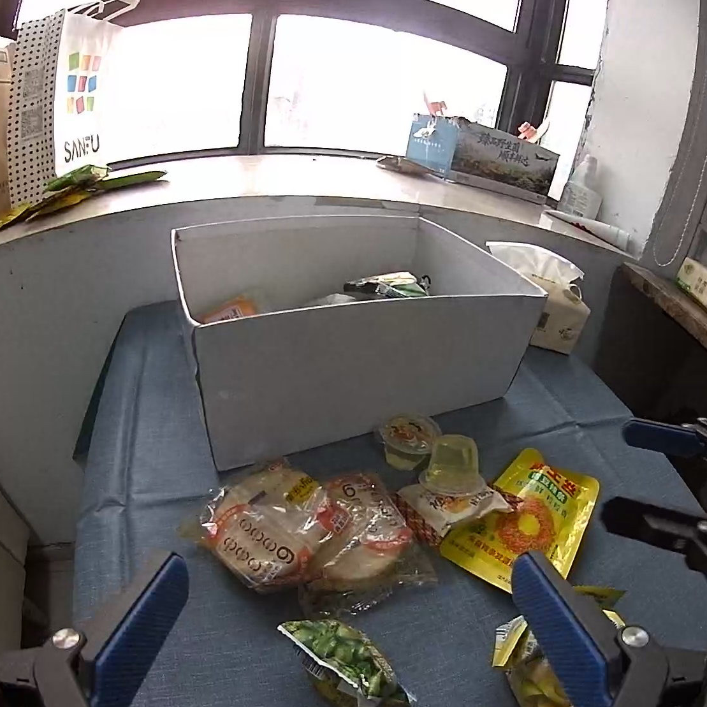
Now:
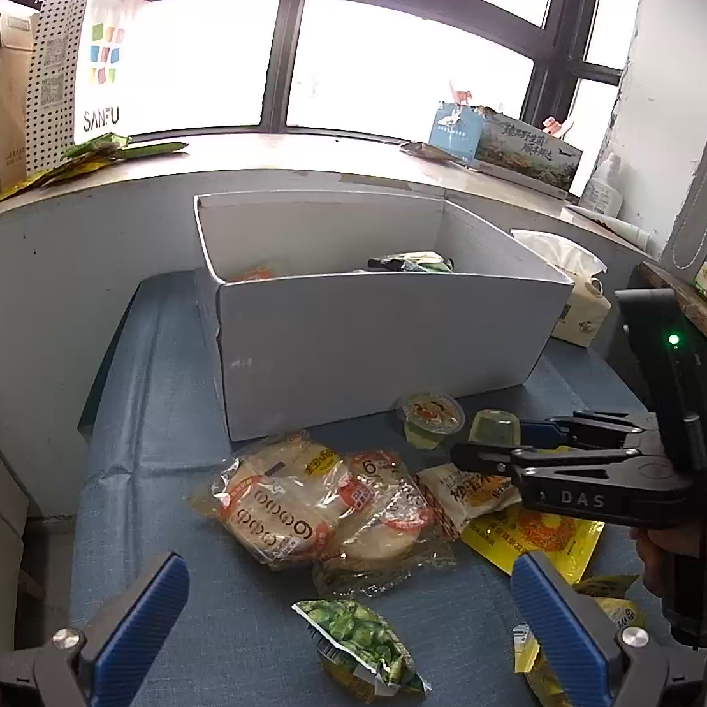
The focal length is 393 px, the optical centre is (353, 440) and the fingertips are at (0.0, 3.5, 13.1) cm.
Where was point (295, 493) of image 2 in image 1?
[277, 520]
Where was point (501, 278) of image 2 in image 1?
[473, 297]
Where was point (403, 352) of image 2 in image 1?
[379, 377]
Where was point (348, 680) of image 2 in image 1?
[333, 695]
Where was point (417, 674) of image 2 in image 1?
[401, 687]
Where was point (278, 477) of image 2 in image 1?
[261, 505]
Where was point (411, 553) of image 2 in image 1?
[392, 572]
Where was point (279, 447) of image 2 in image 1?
[261, 477]
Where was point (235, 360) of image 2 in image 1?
[219, 392]
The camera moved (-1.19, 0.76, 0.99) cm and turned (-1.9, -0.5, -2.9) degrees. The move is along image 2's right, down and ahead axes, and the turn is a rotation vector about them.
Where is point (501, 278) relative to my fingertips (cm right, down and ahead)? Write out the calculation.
Same point in image 1: (473, 297)
Lens distortion: too large to triangulate
Estimated depth ≈ 24.5 cm
Right of the camera ≈ 10.4 cm
Down from the camera ≈ -11.3 cm
Offset = (right, down, depth) − fingertips = (10.4, -11.3, 24.5) − (0.0, 3.5, 13.1) = (10.4, -14.8, 11.4) cm
If I closed now, would that point be between the fingertips? no
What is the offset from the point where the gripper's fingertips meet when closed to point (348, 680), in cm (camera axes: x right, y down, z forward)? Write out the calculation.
Same point in image 1: (333, 695)
Lens distortion: too large to triangulate
Estimated depth ≈ 15.7 cm
Right of the camera ≈ -0.2 cm
Down from the camera ≈ 11.1 cm
Offset = (right, down, depth) − fingertips = (-0.2, 11.1, 15.7) − (0.0, 3.5, 13.1) = (-0.2, 7.6, 2.6) cm
If I closed now, would that point be between the fingertips? no
